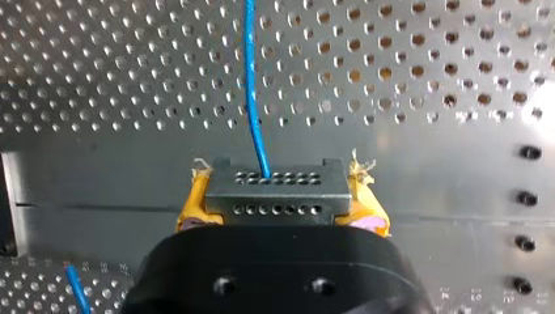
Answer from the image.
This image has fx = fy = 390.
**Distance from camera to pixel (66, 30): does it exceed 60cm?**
no

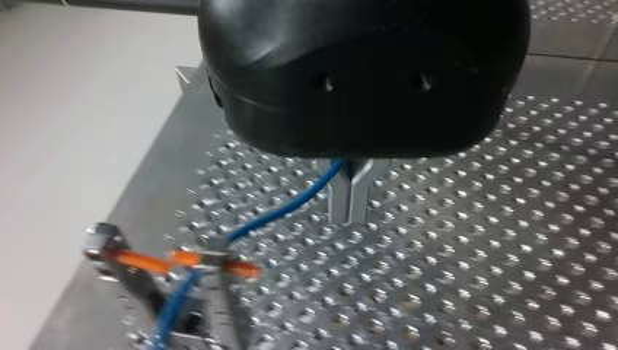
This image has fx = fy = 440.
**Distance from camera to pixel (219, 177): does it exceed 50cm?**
no

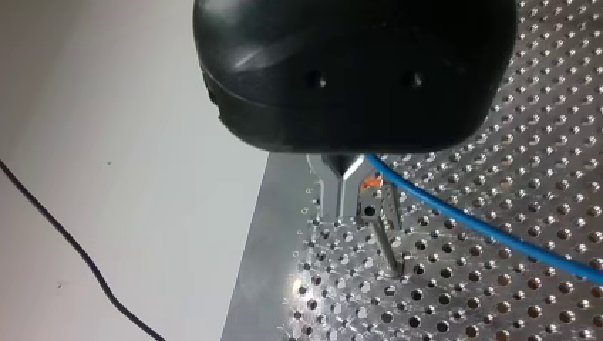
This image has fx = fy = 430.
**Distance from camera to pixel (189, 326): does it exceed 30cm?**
yes

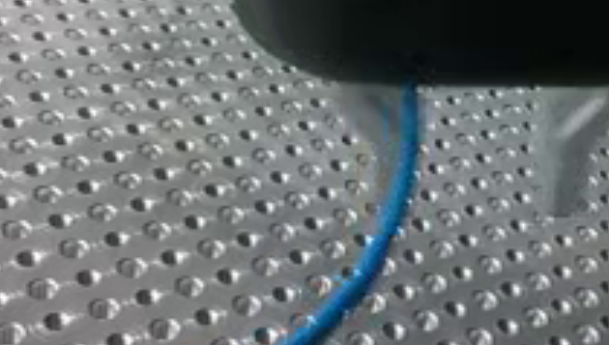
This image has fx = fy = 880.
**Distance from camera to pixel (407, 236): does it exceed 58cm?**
no

